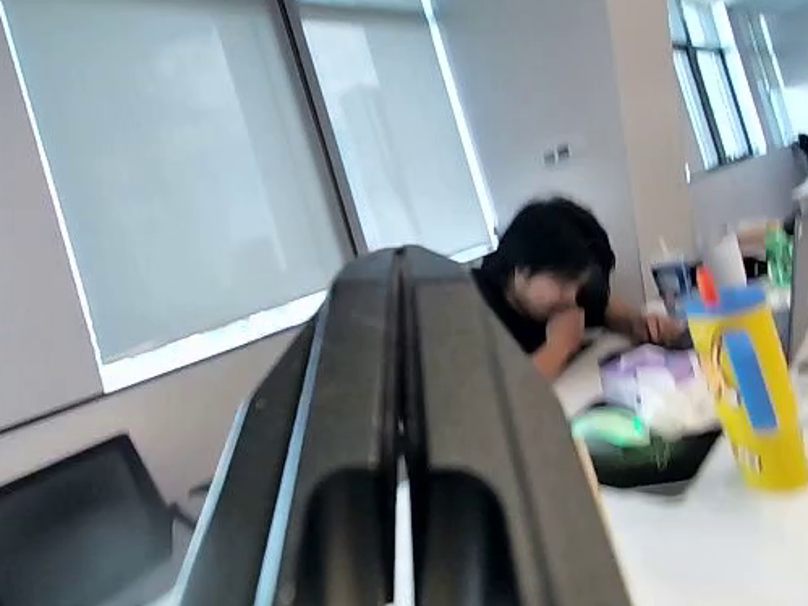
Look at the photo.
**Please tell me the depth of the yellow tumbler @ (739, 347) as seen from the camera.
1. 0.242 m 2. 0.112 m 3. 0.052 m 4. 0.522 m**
4

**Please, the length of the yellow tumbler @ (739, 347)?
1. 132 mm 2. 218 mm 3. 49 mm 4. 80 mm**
2

